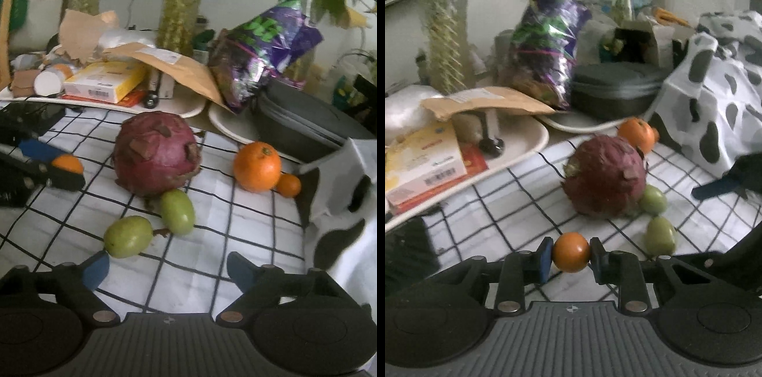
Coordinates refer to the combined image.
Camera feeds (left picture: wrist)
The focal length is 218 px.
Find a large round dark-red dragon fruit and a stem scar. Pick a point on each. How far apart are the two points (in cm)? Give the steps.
Large round dark-red dragon fruit: at (156, 153), depth ≈ 15.6 cm
Stem scar: at (267, 151), depth ≈ 19.1 cm
Difference across the image ≈ 10.4 cm
Depth difference = 19.1 - 15.6 = 3.5 cm
Total distance = sqrt(difference across the image^2 + depth difference^2) = sqrt(10.4^2 + 3.5^2) = 11.0 cm
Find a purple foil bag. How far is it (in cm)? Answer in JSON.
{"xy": [267, 49], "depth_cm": 22.5}
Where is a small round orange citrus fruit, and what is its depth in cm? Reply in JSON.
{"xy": [68, 163], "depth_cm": 17.0}
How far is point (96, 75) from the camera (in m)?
0.301
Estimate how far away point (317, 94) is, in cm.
35.0
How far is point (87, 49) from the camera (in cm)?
30.7
